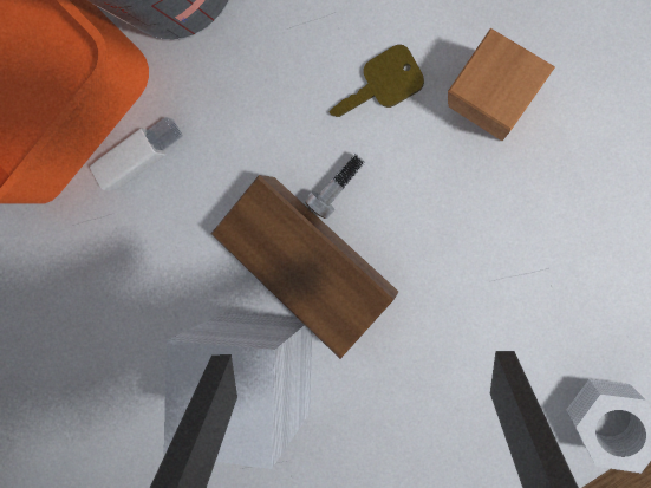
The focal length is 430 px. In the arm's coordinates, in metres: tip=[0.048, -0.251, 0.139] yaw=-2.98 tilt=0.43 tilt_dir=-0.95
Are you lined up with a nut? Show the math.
Nut: at (626, 443)
Spot straight below the gripper: (408, 287)
Error right in the image ≈ 0.101 m
Error up in the image ≈ -0.067 m
Image right, in the arm's axes = (cos(yaw), sin(yaw)) = (cos(-2.98), sin(-2.98)) = (-0.987, -0.161)
Image up, in the arm's axes = (-sin(yaw), cos(yaw)) = (0.161, -0.987)
Move = error right × image right + error up × image up = 0.101 × (-0.987, -0.161) + (-0.067) × (0.161, -0.987) = (-0.110, 0.050) m
New position = tip + move = (0.048, -0.251) + (-0.110, 0.050) = (-0.062, -0.201) m
Distance to move = √((-0.110)² + 0.050²) = 0.121 m
Lined up (within 0.02 m)? 0.121 ≥ 0.02, so no
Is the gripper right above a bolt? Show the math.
Bolt: at (333, 188)
Spot straight below the gripper: (408, 287)
Error right in the image ≈ -0.036 m
Error up in the image ≈ 0.051 m
Image right, in the arm's axes = (cos(yaw), sin(yaw)) = (cos(-2.98), sin(-2.98)) = (-0.987, -0.161)
Image up, in the arm's axes = (-sin(yaw), cos(yaw)) = (0.161, -0.987)
Move = error right × image right + error up × image up = -0.036 × (-0.987, -0.161) + 0.051 × (0.161, -0.987) = (0.044, -0.045) m
New position = tip + move = (0.048, -0.251) + (0.044, -0.045) = (0.092, -0.296) m
Distance to move = √(0.044² + (-0.045)²) = 0.063 m
Lined up (within 0.02 m)? 0.063 ≥ 0.02, so no
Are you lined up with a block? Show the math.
Block: at (304, 264)
Spot straight below the gripper: (408, 287)
Error right in the image ≈ -0.048 m
Error up in the image ≈ 0.014 m
Image right, in the arm's axes = (cos(yaw), sin(yaw)) = (cos(-2.98), sin(-2.98)) = (-0.987, -0.161)
Image up, in the arm's axes = (-sin(yaw), cos(yaw)) = (0.161, -0.987)
Move = error right × image right + error up × image up = -0.048 × (-0.987, -0.161) + 0.014 × (0.161, -0.987) = (0.050, -0.006) m
New position = tip + move = (0.048, -0.251) + (0.050, -0.006) = (0.098, -0.257) m
Distance to move = √(0.050² + (-0.006)²) = 0.050 m
Lined up (within 0.02 m)? 0.050 ≥ 0.02, so no
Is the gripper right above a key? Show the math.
Key: at (385, 80)
Spot straight below the gripper: (408, 287)
Error right in the image ≈ -0.011 m
Error up in the image ≈ 0.105 m
Image right, in the arm's axes = (cos(yaw), sin(yaw)) = (cos(-2.98), sin(-2.98)) = (-0.987, -0.161)
Image up, in the arm's axes = (-sin(yaw), cos(yaw)) = (0.161, -0.987)
Move = error right × image right + error up × image up = -0.011 × (-0.987, -0.161) + 0.105 × (0.161, -0.987) = (0.028, -0.102) m
New position = tip + move = (0.048, -0.251) + (0.028, -0.102) = (0.076, -0.353) m
Distance to move = √(0.028² + (-0.102)²) = 0.106 m
Lined up (within 0.02 m)? 0.106 ≥ 0.02, so no
